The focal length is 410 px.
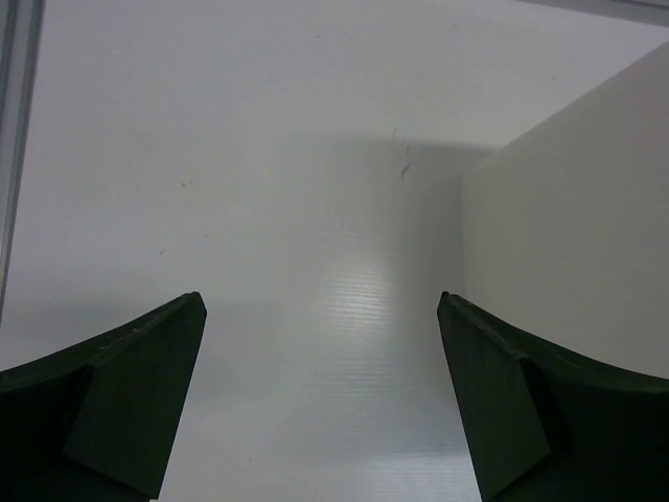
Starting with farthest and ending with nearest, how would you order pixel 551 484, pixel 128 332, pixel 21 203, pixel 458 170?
pixel 458 170
pixel 21 203
pixel 128 332
pixel 551 484

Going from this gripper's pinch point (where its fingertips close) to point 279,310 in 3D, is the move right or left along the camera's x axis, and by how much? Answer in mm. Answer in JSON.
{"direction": "left", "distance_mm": 47}

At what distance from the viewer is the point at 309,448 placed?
36.6 centimetres

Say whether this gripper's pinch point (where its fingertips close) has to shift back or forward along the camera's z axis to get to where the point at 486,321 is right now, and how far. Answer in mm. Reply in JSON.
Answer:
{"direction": "back", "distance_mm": 38}

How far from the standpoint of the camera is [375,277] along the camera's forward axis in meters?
0.40

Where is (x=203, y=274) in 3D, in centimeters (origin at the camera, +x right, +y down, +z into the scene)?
(-12.2, 2.1, 36.9)

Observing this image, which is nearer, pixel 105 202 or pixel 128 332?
pixel 128 332

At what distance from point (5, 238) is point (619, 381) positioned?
17.00 inches

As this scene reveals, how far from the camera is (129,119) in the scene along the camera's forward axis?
1.228ft

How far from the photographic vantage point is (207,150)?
1.258 ft

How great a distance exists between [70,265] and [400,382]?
31.3cm

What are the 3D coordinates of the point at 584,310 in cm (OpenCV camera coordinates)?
(15.4, 3.7, 25.4)

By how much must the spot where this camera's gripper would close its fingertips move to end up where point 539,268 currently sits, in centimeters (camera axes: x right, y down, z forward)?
(15.3, -0.6, 14.6)

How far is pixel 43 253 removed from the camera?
348 mm

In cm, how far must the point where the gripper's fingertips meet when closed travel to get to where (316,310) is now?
23.6

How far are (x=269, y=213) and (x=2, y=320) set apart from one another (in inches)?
9.37

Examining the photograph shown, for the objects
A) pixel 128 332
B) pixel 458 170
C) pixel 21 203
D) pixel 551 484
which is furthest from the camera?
pixel 458 170

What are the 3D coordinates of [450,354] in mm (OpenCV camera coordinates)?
(38, 34, 138)

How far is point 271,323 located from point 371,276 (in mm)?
104

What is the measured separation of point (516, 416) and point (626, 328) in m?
0.18

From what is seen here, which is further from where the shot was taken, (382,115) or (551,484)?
(382,115)

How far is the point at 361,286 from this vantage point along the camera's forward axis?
1.287 feet

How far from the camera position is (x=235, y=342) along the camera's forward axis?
36.6 cm

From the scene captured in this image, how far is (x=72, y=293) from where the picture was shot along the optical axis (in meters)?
0.35

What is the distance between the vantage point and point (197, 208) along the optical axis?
0.38 m

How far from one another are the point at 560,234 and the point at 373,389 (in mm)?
211
